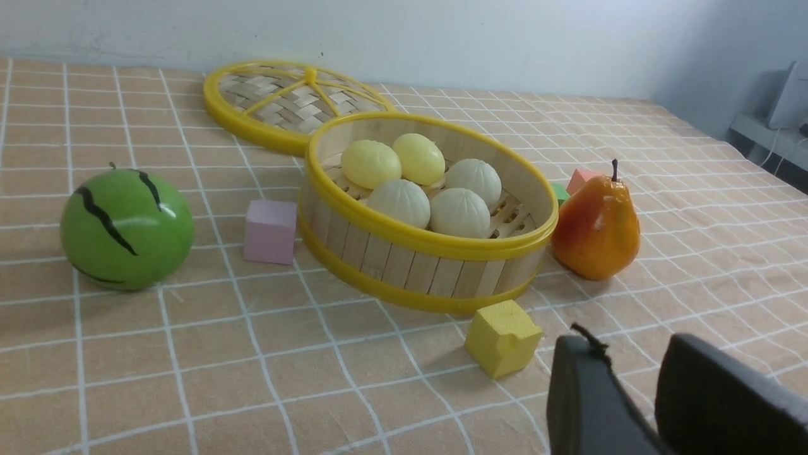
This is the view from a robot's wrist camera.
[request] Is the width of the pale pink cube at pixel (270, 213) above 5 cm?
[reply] No
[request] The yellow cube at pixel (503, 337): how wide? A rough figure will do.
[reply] 5 cm
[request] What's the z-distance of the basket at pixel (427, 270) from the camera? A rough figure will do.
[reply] 41 cm
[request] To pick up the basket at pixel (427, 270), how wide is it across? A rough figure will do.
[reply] 19 cm
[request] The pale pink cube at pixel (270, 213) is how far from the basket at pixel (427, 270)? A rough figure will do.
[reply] 12 cm
